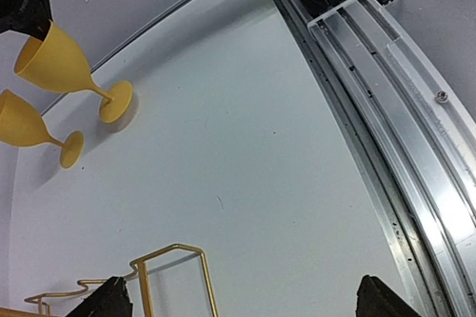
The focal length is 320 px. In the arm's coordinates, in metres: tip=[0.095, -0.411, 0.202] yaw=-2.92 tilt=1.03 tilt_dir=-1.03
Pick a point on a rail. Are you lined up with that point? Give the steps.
Rail: at (398, 98)
Going straight down, the gripper lands at: (351, 291)
Offset right in the picture: about 0.070 m
Offset up in the picture: about 0.170 m
Picture right, in the arm's axes = (cos(yaw), sin(yaw)) = (cos(-2.92), sin(-2.92)) = (-0.976, -0.220)
Picture up, in the arm's axes = (-sin(yaw), cos(yaw)) = (0.220, -0.976)
Move = offset right * picture right + offset up * picture up = 0.070 * (-0.976, -0.220) + 0.170 * (0.220, -0.976) = (-0.031, -0.181) m
New position = tip + move = (0.095, -0.411) + (-0.031, -0.181) = (0.064, -0.592) m
Length of the move = sqrt((-0.031)^2 + (-0.181)^2) = 0.184 m
Lined up (within 0.02 m)? 0.184 >= 0.02, so no
